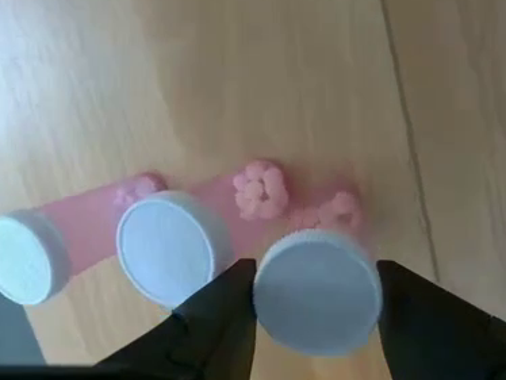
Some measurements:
Q: How far are you from the pink bottle at pixel (317,287)? Measure from the fingertips. A rough figure will do.
A: 22 mm
